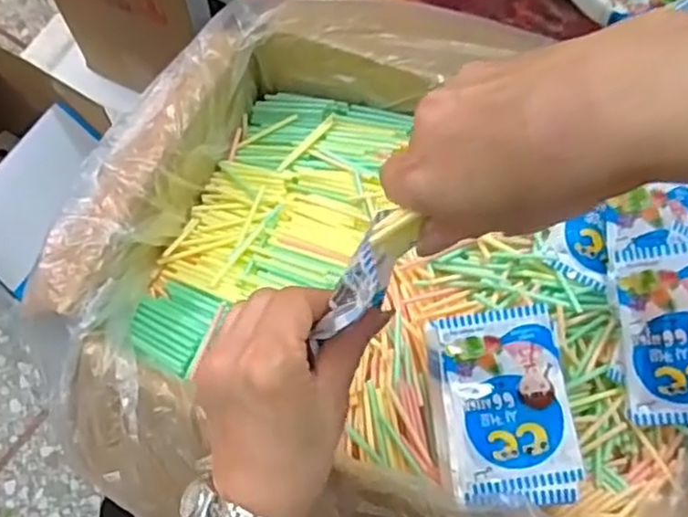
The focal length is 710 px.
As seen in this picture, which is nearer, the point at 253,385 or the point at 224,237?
the point at 253,385

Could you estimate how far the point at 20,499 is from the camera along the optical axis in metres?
1.058

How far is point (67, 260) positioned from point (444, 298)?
0.826ft

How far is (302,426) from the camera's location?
0.309m

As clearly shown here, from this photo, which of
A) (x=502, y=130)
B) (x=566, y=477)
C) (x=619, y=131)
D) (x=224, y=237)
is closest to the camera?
(x=619, y=131)

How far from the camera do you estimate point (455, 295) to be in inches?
19.18

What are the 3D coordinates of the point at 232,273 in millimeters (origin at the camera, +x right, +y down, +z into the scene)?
(-82, 11, 509)

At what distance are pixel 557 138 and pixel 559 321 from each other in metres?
0.262

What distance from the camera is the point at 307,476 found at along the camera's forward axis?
1.021 ft

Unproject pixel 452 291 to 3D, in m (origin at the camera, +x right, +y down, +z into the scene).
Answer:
(0.074, 0.024, 0.491)

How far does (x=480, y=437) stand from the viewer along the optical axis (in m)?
0.420

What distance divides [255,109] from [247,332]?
12.24 inches

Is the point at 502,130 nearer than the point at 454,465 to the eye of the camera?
Yes

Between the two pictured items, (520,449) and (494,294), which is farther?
(494,294)

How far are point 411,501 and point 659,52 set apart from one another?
10.44 inches

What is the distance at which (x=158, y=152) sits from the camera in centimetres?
48.3

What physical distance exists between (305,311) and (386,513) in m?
0.142

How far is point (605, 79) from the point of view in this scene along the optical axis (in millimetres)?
216

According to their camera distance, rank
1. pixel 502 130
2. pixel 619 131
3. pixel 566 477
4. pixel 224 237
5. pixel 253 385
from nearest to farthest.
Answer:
1. pixel 619 131
2. pixel 502 130
3. pixel 253 385
4. pixel 566 477
5. pixel 224 237

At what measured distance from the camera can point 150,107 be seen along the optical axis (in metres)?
0.549

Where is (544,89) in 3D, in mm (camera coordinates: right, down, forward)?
(62, -53, 229)

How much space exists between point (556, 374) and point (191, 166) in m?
0.285

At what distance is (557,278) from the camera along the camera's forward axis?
1.553 feet
